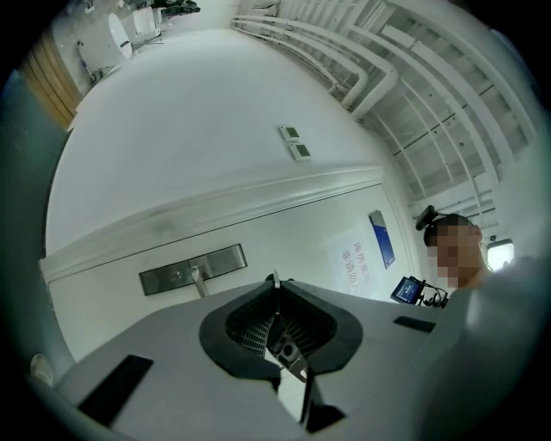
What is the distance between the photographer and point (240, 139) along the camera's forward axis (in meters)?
0.454

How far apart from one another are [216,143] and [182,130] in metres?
0.171

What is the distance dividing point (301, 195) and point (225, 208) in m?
0.262

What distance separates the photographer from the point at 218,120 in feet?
1.490

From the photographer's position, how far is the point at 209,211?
0.351 metres

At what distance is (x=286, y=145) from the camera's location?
503mm

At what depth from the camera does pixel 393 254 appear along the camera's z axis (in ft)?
1.767

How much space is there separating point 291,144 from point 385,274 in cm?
74.7

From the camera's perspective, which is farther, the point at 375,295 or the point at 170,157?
the point at 375,295

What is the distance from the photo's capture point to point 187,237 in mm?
333

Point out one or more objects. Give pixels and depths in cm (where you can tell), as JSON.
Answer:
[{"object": "metal lock plate", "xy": [195, 270], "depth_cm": 28.7}, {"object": "white door", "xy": [283, 232], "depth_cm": 41.3}, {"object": "key", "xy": [288, 349]}]

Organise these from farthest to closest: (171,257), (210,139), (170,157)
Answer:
1. (210,139)
2. (170,157)
3. (171,257)

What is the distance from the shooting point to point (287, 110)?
22.91 inches

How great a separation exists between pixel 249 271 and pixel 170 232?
0.831ft

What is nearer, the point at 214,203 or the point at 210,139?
the point at 214,203

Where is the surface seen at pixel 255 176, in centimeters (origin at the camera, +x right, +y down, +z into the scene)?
(-6.2, -14.3, 41.8)

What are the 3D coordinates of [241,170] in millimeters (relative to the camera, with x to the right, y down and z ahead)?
(-110, -166, 419)

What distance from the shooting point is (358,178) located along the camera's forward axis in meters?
0.565
